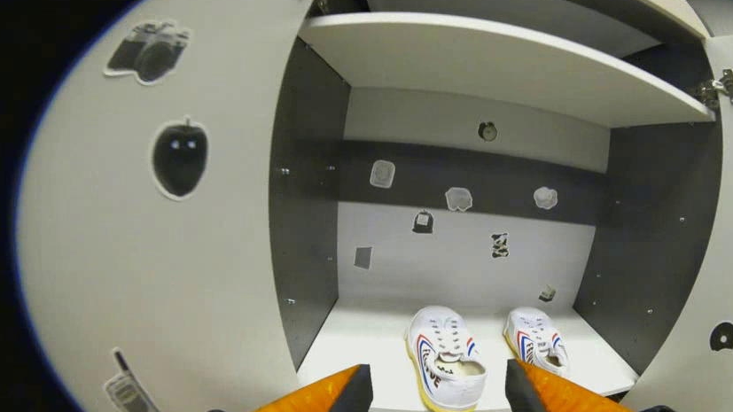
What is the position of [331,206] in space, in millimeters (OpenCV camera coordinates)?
(-60, -1, 477)

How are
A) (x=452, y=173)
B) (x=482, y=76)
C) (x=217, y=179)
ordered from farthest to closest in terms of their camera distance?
(x=452, y=173)
(x=482, y=76)
(x=217, y=179)

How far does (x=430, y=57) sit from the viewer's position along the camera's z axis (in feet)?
1.020

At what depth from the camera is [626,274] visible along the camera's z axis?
305mm

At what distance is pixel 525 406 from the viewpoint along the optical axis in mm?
78

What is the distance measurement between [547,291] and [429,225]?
297 mm

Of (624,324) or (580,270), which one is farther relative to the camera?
(580,270)

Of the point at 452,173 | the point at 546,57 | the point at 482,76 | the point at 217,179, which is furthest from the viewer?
the point at 452,173

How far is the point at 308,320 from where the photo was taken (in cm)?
36.9

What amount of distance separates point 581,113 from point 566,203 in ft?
0.655

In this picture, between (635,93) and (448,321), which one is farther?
(448,321)

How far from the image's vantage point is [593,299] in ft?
1.264

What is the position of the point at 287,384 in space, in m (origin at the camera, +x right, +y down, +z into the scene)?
(-0.104, 0.216, 0.250)

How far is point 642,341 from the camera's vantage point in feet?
0.711

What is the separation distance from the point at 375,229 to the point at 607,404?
469mm

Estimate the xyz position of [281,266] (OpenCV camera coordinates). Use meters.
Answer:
(-0.095, 0.070, 0.292)

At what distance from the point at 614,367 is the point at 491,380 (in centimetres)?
21.5

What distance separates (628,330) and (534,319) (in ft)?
0.571

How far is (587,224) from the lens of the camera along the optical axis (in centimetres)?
43.0

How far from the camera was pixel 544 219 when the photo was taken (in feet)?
1.474

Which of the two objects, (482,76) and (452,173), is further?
(452,173)

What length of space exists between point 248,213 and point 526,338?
1.252ft

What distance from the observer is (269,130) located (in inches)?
8.70
